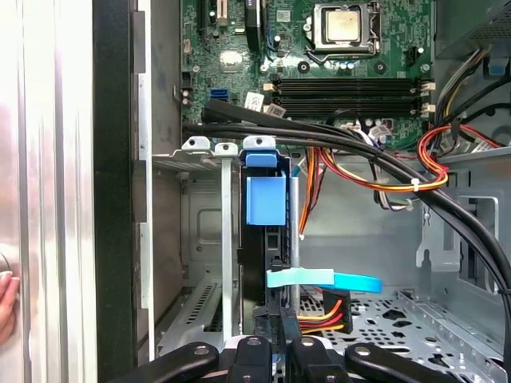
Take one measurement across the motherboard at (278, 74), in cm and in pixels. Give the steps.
True size: about 24.2 cm
Opposite edges: (182, 74), (430, 74)
Size in the image = 430 - 182 = 248 px
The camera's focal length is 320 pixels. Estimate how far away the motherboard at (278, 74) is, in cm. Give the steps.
Depth = focal length * true size / size in the image = 320 * 24.2 / 248 = 31.2 cm
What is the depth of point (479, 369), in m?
0.195
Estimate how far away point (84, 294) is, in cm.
33.1
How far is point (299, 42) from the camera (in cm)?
30.9
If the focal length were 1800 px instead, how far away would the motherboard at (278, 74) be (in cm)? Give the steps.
Depth = focal length * true size / size in the image = 1800 * 24.2 / 248 = 175.6 cm
